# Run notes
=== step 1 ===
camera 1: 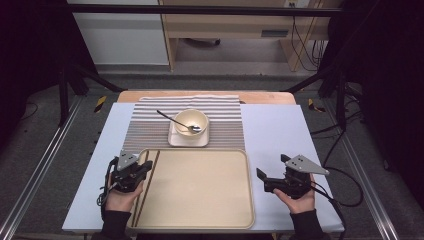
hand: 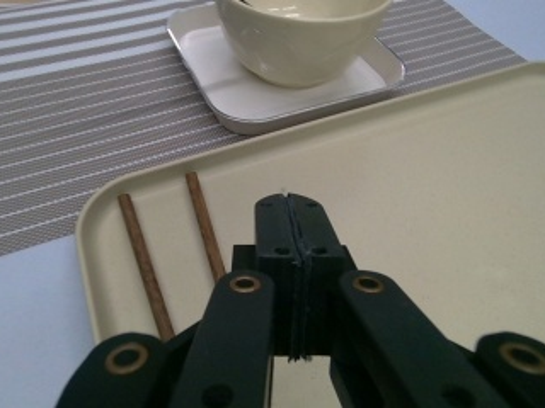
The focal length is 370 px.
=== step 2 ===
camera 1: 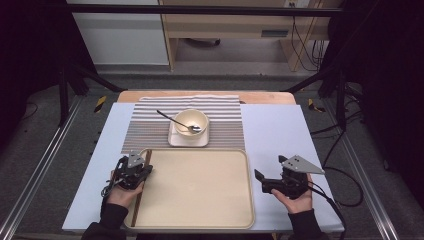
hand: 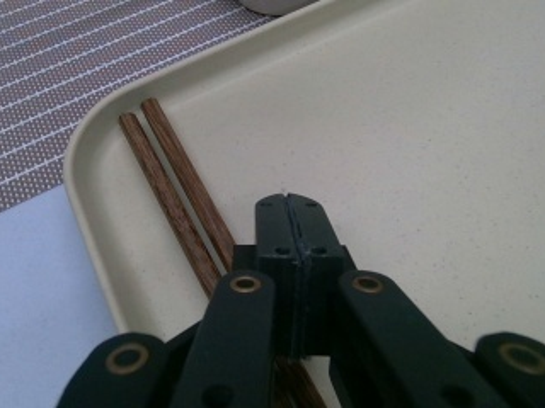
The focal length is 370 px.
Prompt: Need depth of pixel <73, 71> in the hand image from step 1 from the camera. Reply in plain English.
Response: It's 26.7 centimeters away.

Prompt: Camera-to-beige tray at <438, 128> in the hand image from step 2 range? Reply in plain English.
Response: Maybe 13.7 centimeters.

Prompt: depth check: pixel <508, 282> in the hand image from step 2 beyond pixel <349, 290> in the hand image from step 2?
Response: Yes.

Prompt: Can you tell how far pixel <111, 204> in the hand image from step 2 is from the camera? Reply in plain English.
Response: 12.0 centimeters or so.

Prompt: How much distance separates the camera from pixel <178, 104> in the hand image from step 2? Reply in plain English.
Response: Around 14.1 centimeters.

